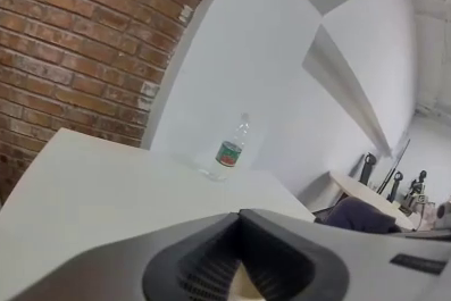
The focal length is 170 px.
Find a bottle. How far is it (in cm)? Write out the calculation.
Pixel: (230, 151)
Endpoints: (214, 179), (249, 117)
Apparent size = sqrt((249 - 214)^2 + (179 - 117)^2) = 71 px
True size: about 21.0 cm
Depth = focal length * true size / apparent size = 170 * 21.0 / 71 = 50.3 cm
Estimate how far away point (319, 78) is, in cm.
101.4
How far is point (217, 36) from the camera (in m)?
0.45
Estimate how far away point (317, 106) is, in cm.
112.1
